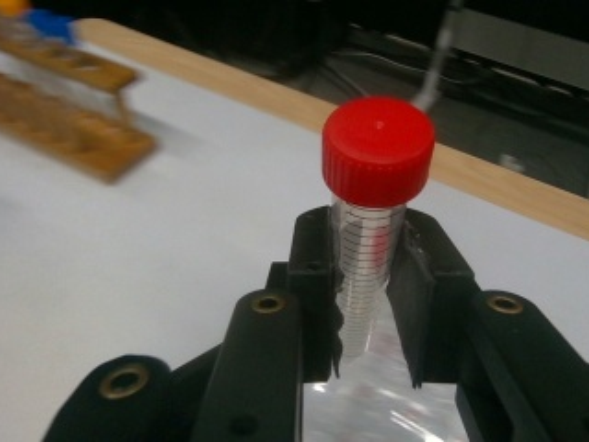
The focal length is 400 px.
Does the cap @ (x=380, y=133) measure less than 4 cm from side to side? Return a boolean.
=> true
